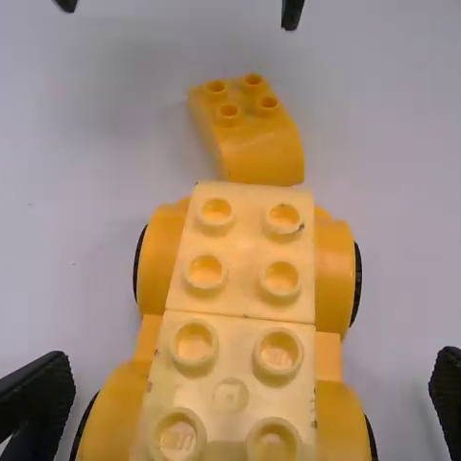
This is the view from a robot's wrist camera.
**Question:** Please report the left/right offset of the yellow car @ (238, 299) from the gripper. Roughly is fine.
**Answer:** left: 3 mm

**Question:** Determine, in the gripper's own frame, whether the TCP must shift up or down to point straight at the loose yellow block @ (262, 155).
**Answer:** up

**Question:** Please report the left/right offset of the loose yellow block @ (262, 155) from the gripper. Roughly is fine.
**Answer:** right: 4 mm

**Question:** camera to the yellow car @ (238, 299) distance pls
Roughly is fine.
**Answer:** about 79 mm

